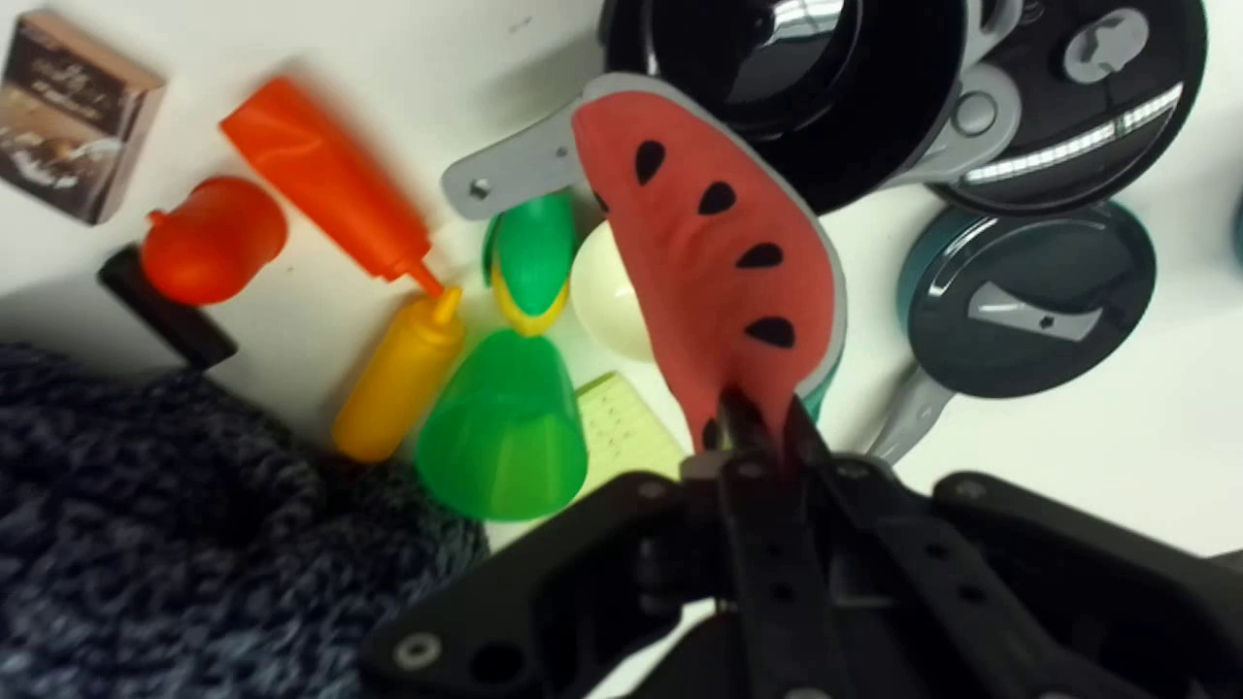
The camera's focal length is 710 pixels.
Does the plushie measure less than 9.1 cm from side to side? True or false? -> true
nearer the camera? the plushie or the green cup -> the plushie
